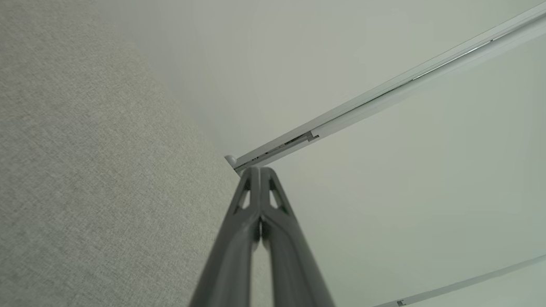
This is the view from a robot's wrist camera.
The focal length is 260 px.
(1) Give me the range from the camera to the spot at pixel x=344, y=99. Answer in a sentence.
Solution: From where the picture was taken, the spot at pixel x=344, y=99 is about 71 cm away.
(2) Is it the spot at pixel x=108, y=188 or the spot at pixel x=42, y=296 that's farther from the camera? Answer in a sentence.
Solution: Given the spot at pixel x=108, y=188 and the spot at pixel x=42, y=296, the farther one from the lens is the spot at pixel x=108, y=188.
(3) distance from camera to the spot at pixel x=395, y=175? Answer in a sentence.
Solution: The estimated depth of the spot at pixel x=395, y=175 from the camera is 84 cm.
(4) How far apart are the spot at pixel x=108, y=188 and the spot at pixel x=395, y=175 in real space, point to point? Reply in plain English.
Solution: Straight-line distance, the spot at pixel x=108, y=188 to the spot at pixel x=395, y=175: 83 cm.
(5) Is the spot at pixel x=513, y=105 or is the spot at pixel x=518, y=40 the farther one from the camera? Answer in a sentence.
Solution: For the spot at pixel x=513, y=105 versus the spot at pixel x=518, y=40, the deeper object is the spot at pixel x=513, y=105.
(6) Tell me the distance between the spot at pixel x=344, y=99 and the spot at pixel x=486, y=97. Answer in a sentence.
Solution: A straight line from the spot at pixel x=344, y=99 to the spot at pixel x=486, y=97 would be 37 cm long.
(7) Quick one: depth of the spot at pixel x=486, y=97? Answer in a sentence.
Solution: Relative to the camera, the spot at pixel x=486, y=97 sits at a depth of 68 cm.
